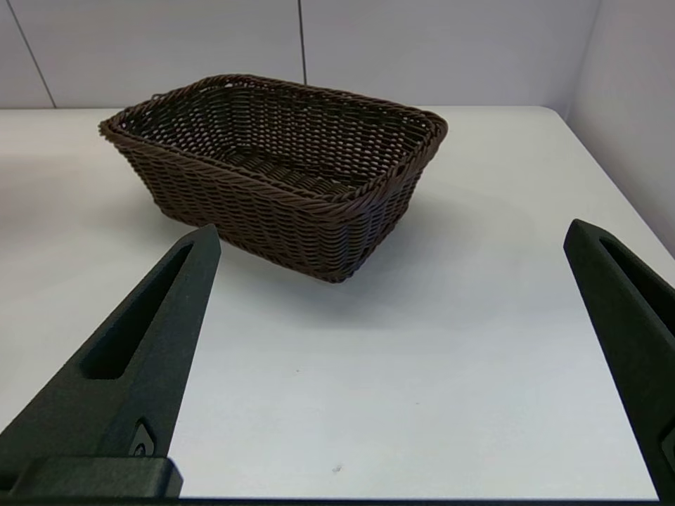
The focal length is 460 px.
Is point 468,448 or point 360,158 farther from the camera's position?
point 360,158

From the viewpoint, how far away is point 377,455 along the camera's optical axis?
27.3 centimetres

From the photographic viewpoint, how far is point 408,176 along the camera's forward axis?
37.0 centimetres

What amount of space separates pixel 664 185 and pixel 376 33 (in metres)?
0.425

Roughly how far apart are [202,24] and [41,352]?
1.706ft

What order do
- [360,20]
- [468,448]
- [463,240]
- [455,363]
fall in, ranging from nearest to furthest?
[468,448] → [455,363] → [463,240] → [360,20]

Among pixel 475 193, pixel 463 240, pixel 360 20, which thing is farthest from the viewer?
pixel 360 20

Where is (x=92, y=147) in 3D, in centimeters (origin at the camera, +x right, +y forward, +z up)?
(-34.7, 65.1, 15.0)

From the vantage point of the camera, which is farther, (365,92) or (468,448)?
(365,92)

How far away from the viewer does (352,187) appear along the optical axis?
51.8cm

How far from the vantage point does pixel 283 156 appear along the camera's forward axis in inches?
22.15

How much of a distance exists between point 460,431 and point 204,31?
0.650 metres

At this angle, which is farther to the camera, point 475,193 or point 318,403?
point 475,193

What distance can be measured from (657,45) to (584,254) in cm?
52.4

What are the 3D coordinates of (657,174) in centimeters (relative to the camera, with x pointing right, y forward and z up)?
(34.6, 47.8, 8.5)

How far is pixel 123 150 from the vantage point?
42.7cm

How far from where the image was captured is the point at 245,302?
0.385m

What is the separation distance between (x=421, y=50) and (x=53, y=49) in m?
0.564

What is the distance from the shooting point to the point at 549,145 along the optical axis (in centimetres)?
60.0

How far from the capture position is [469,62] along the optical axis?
0.672m

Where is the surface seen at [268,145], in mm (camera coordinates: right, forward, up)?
(-86, 567, 133)

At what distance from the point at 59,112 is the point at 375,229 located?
66.6cm

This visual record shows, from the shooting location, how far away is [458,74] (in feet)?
2.249
